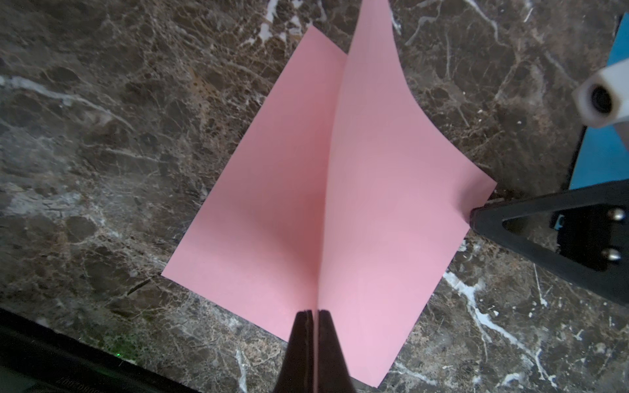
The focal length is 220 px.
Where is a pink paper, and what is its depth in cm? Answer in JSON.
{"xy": [272, 203], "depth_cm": 15.7}
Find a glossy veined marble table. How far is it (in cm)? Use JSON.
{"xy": [102, 136], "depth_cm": 13.6}
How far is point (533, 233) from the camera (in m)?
0.197
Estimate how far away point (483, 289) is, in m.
0.193
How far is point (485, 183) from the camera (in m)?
0.186
